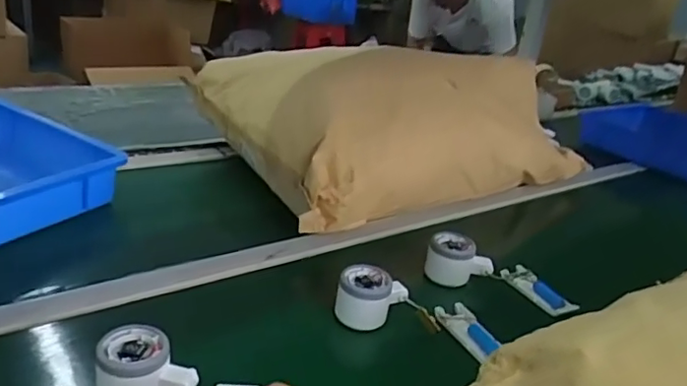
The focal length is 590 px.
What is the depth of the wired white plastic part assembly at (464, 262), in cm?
76.2
